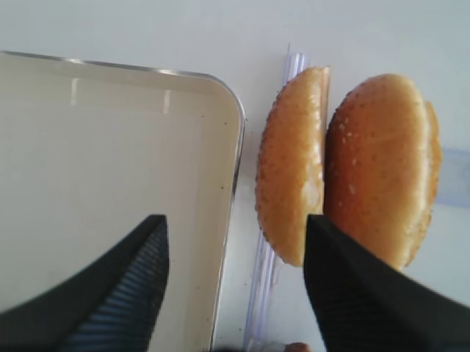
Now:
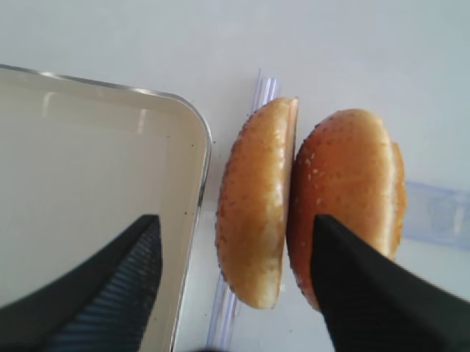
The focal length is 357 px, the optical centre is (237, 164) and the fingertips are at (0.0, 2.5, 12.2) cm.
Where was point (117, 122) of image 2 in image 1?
[149, 104]
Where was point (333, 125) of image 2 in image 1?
[366, 89]
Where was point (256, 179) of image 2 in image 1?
[294, 141]
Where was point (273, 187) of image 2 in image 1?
[311, 147]
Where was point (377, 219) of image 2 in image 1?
[413, 173]
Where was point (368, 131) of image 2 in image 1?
[400, 92]
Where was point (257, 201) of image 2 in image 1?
[295, 161]
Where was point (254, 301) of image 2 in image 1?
[296, 256]
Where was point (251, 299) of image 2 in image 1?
[293, 254]
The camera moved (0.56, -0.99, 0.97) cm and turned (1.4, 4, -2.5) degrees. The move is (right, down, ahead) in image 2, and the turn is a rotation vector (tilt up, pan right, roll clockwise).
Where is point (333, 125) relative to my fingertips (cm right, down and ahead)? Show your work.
Match in image 1: (366, 89)
Lens distortion: small
Without the rotation = (366, 89) rotated by (-1.4, -4, 2.5) degrees = (341, 105)
Shift in y = 105 − 125 = -20 px
Pixels from centre = 105 − 164 = -59 px
Depth = (focal length × move down − pixels from centre × move ahead) / shift = (357 × (-0.99) − (-59) × 0.97) / (-20) = (-353.43 − (-57.23)) / (-20) = -296.2 / (-20) = 14.8 cm
Right of the camera = (x − centre x) × depth / focal length = (333 − 237) × 14.8 / 357 = 4.0 cm
Down from the camera = (y − centre y) × depth / focal length = (125 − 164) × 14.8 / 357 = -1.6 cm
From the fingertips = (right, down, depth) − fingertips = (4.0, -1.6, 14.8) − (0.0, 2.5, 12.2) = (4.0, -4.1, 2.6) cm
Between the fingers? no
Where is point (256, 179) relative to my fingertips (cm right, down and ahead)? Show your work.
Match in image 1: (294, 141)
Lens distortion: small
Without the rotation = (294, 141) rotated by (-1.4, -4, 2.5) degrees = (269, 152)
Shift in y = 152 − 179 = -27 px
Pixels from centre = 152 − 164 = -12 px
Depth = (focal length × move down − pixels from centre × move ahead) / shift = (357 × (-0.99) − (-12) × 0.97) / (-27) = (-353.43 − (-11.64)) / (-27) = -341.79 / (-27) = 12.7 cm
Right of the camera = (x − centre x) × depth / focal length = (256 − 237) × 12.7 / 357 = 0.7 cm
Down from the camera = (y − centre y) × depth / focal length = (179 − 164) × 12.7 / 357 = 0.5 cm
From the fingertips = (right, down, depth) − fingertips = (0.7, 0.5, 12.7) − (0.0, 2.5, 12.2) = (0.7, -2.0, 0.5) cm
Between the fingers? maybe
